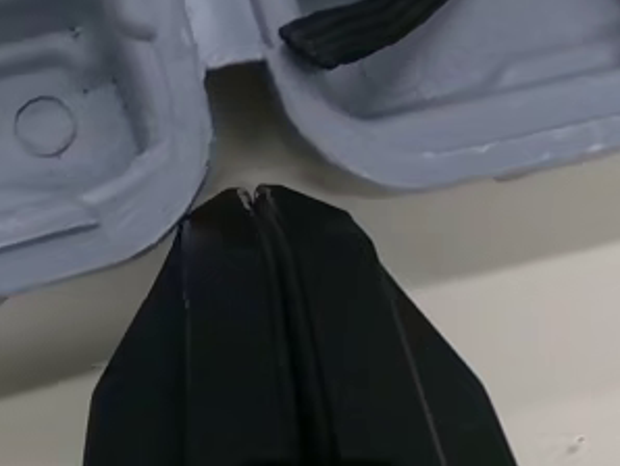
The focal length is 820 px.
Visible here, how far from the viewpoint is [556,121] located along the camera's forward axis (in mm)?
96

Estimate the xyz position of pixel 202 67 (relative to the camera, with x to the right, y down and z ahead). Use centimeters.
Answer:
(-1.2, -1.8, 8.9)

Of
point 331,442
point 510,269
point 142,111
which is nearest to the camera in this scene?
point 331,442

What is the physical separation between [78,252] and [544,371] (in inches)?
2.32

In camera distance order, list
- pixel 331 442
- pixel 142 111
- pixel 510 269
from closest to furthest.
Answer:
pixel 331 442, pixel 142 111, pixel 510 269

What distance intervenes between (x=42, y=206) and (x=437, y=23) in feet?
0.189

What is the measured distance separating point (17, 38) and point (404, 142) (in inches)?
1.96

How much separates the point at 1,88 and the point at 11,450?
0.143ft

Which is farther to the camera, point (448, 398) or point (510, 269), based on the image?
point (510, 269)

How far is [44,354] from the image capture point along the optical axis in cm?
9.6

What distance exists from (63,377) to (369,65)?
0.054 m

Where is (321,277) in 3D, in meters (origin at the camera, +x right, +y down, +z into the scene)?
(0.001, 0.004, 0.077)

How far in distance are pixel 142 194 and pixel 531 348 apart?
53mm

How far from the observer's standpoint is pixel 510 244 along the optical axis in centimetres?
10.6

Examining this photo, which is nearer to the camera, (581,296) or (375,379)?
(375,379)

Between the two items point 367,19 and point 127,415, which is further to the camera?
point 367,19

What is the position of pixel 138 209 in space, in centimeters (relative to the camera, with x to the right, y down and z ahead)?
(-1.8, -0.2, 8.3)

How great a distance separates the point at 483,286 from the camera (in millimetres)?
105

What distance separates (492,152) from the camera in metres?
0.093

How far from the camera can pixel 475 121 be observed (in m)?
0.094

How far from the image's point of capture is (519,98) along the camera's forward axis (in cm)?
9.7

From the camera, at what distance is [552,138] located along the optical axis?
0.312ft

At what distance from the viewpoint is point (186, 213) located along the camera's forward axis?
0.088m
